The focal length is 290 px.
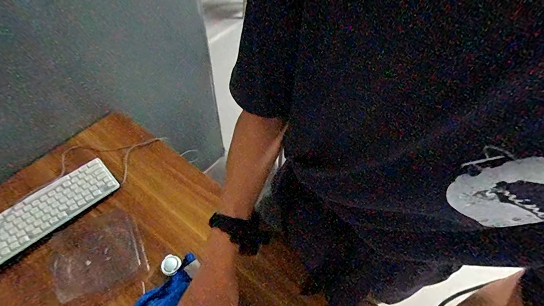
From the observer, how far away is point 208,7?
8.379ft

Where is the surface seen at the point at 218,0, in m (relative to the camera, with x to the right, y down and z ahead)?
(-0.471, -1.339, 2.584)

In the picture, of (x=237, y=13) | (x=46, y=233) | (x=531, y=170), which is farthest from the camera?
(x=237, y=13)

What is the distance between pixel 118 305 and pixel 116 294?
0.073 ft

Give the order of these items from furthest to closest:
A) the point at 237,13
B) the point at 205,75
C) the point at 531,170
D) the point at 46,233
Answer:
1. the point at 237,13
2. the point at 205,75
3. the point at 46,233
4. the point at 531,170

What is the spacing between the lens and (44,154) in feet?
2.71

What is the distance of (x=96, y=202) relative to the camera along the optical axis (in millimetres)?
739

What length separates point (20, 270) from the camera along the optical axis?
25.96 inches

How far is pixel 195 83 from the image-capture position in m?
1.16

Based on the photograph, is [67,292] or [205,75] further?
[205,75]

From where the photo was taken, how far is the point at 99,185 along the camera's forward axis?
30.00 inches

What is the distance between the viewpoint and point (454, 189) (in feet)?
0.77

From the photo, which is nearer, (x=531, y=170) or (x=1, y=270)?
(x=531, y=170)

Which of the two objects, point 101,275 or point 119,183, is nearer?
point 101,275

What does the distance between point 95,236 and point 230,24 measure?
7.012 feet

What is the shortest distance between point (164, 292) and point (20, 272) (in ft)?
1.15

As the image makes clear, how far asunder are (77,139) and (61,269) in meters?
0.39

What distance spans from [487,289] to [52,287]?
2.615ft

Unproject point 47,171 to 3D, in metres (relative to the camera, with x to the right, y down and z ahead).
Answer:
(-0.664, 0.055, 0.871)

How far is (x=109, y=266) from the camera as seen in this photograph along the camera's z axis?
66.8 cm

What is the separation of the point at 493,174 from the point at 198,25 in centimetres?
99.3

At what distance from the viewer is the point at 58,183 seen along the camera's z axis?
0.77 metres

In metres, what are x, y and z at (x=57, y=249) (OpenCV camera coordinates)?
(-0.497, 0.224, 0.680)
